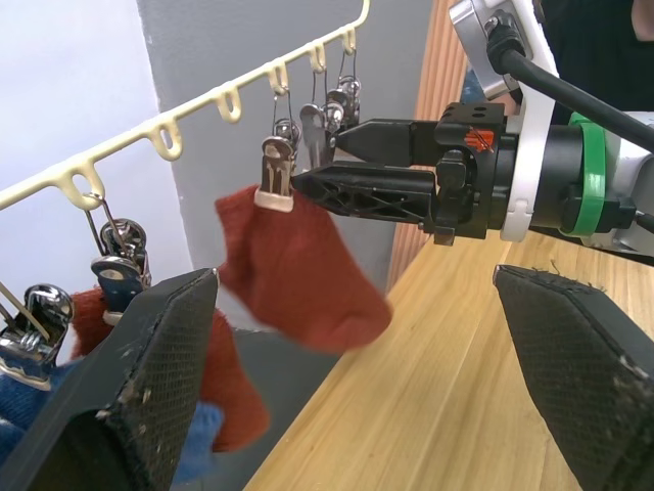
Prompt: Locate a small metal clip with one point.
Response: 273,173

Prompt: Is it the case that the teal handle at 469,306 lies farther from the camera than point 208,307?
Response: I can't tell, because I don't see any teal handle.

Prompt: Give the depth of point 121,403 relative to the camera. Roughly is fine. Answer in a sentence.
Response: It's 6 centimeters away.

